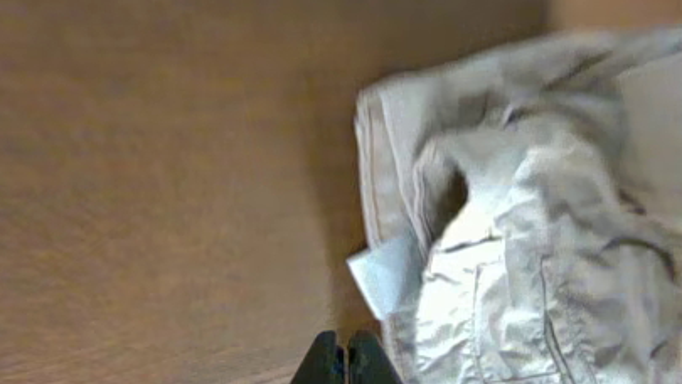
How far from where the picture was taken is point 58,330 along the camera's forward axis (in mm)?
236

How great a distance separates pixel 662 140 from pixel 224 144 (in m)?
0.24

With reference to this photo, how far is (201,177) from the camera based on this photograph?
264 millimetres

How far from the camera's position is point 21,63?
0.751ft

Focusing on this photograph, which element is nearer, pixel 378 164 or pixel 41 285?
pixel 41 285

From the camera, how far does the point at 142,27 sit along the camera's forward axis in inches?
9.91

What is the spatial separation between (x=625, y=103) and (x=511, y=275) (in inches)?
5.18

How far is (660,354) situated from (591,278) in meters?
0.06

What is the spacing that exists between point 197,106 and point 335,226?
95 mm

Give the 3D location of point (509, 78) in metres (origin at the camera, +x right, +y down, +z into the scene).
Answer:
(0.105, -0.071, 0.336)

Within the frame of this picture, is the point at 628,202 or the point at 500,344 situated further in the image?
the point at 628,202

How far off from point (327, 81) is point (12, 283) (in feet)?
0.57

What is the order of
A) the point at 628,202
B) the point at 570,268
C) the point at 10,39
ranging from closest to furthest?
the point at 10,39, the point at 570,268, the point at 628,202

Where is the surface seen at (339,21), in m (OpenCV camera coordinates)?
(-0.001, -0.095, 0.300)

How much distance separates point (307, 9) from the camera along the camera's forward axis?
0.29m

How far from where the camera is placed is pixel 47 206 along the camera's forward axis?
0.23 meters

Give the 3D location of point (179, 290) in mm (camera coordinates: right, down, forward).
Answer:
(-75, 46, 259)

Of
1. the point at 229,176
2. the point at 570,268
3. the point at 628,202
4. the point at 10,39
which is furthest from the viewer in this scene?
the point at 628,202

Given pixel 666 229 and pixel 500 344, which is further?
pixel 666 229

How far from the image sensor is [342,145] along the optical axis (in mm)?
300

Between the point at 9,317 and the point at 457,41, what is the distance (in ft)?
0.91

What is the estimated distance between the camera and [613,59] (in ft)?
1.10

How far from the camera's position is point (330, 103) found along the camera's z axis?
0.30 metres
